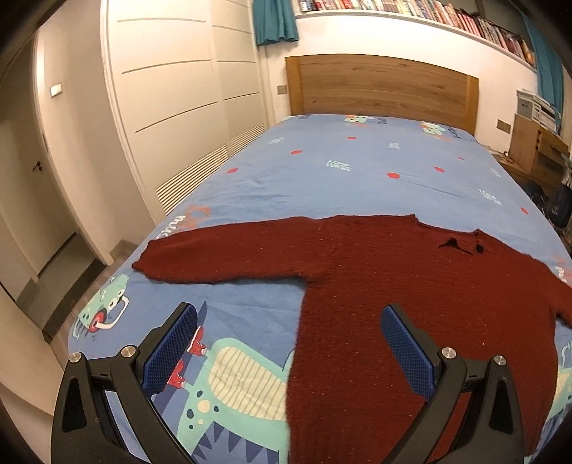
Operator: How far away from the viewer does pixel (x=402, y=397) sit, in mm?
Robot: Close to 193 millimeters.
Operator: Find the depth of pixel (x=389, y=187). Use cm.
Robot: Looks like 56.3 centimeters.
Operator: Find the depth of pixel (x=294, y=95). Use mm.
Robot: That's 1480 millimeters.
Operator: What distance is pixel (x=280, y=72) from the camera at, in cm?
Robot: It's 144.4 centimeters away.
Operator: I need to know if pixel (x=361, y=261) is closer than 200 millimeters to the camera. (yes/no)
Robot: No.
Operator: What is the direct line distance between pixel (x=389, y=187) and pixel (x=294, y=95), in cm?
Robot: It comes to 138.4 centimeters.
